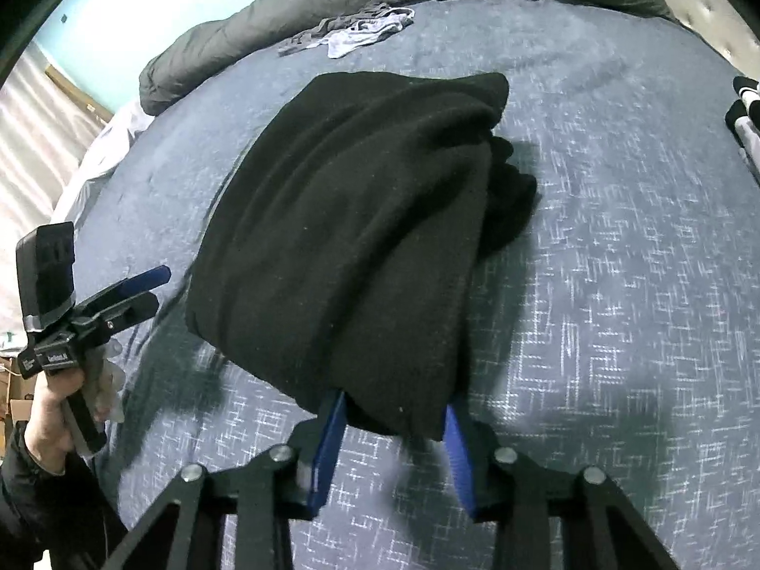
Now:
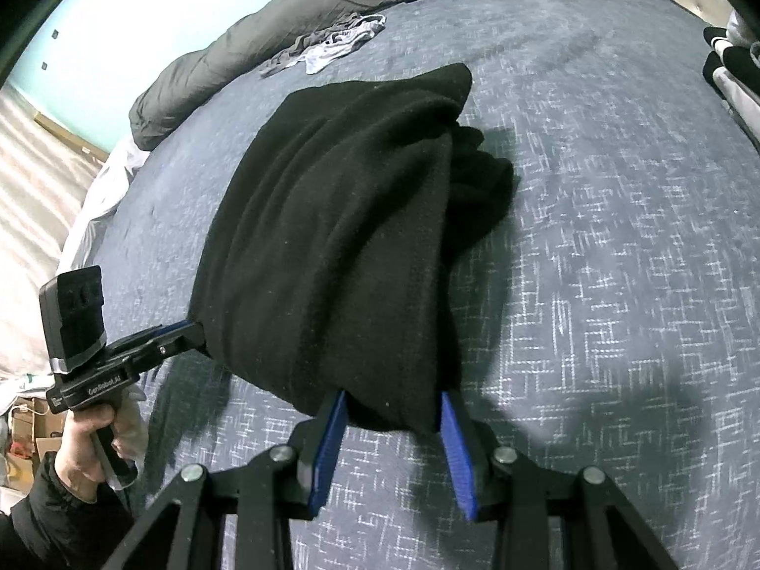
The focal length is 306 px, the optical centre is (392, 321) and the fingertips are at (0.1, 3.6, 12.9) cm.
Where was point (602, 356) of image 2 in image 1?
[604, 381]
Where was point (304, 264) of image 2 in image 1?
[322, 254]
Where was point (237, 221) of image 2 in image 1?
[247, 200]
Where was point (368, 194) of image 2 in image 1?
[410, 192]
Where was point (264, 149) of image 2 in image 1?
[283, 129]
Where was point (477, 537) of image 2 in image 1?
[472, 544]
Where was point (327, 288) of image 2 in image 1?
[352, 282]
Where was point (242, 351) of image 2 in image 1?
[240, 337]
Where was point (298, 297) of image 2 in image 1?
[315, 288]
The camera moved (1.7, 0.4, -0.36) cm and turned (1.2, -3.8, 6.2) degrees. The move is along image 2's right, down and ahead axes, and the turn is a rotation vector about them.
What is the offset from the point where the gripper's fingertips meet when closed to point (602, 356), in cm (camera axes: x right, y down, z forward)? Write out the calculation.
In image 1: (604, 381)
Lens distortion: too large to triangulate
Depth by eye ≈ 11.8 cm
Right of the camera ≈ 9.9 cm
Down from the camera ≈ 1.6 cm
From the fingertips = (right, down, depth) - fingertips = (9.9, 1.6, 11.8) - (0.1, 3.6, 12.9) = (9.8, -2.0, -1.1) cm
Is that point where the fingertips would close? no
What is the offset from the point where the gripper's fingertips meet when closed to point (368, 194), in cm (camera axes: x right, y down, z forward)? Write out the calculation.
In image 1: (410, 192)
Lens distortion: small
Without the rotation = (410, 192) rotated by (-1.2, 3.8, -6.2) degrees = (417, 197)
Parallax in x = 417 - 368 = 49 px
Pixels from centre = 417 - 392 = 25 px
Depth = (focal length · move right - pixels from centre · move ahead) / parallax = (306 · 1.7 - 25 · (-0.36)) / 49 = (520.2 - (-9)) / 49 = 529.2 / 49 = 10.8 cm
Right of the camera ≈ -0.9 cm
Down from the camera ≈ -4.8 cm
From the fingertips = (right, down, depth) - fingertips = (-0.9, -4.8, 10.8) - (0.1, 3.6, 12.9) = (-1.0, -8.4, -2.1) cm
Is that point where the fingertips would close? no
